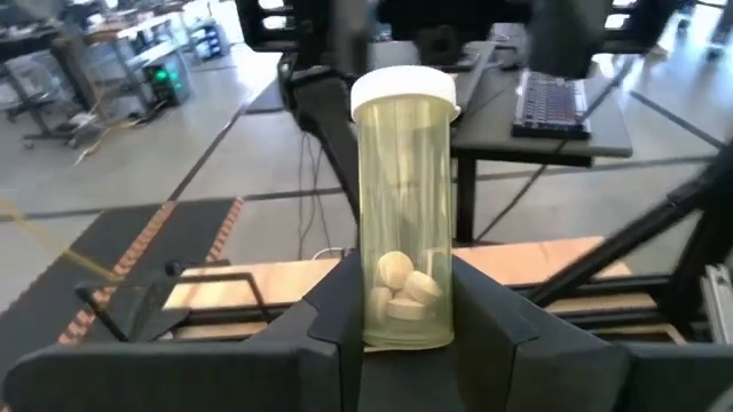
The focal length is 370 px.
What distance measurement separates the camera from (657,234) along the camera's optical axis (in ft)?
1.30

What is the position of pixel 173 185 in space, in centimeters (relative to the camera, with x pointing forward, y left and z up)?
(272.1, 144.4, 17.4)

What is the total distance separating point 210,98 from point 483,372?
4.80 metres

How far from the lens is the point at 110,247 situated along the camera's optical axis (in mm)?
2185

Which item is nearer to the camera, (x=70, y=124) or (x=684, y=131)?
(x=684, y=131)

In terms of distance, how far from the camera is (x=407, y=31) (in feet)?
0.57

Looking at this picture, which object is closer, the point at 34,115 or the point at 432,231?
the point at 432,231

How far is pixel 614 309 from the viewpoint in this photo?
0.50 m

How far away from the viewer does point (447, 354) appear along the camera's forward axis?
0.49 m

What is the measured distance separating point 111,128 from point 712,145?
203.05 inches

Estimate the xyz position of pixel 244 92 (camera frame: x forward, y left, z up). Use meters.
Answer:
(4.334, 1.463, 1.378)

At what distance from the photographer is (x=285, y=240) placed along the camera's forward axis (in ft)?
6.83

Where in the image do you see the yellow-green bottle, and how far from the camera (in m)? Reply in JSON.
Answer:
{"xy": [403, 224], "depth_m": 0.082}

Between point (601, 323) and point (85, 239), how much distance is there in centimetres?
275.9

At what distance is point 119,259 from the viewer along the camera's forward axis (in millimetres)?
2092

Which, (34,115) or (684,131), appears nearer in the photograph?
(684,131)

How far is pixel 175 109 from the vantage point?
4.13m

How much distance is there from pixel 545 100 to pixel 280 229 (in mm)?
1648
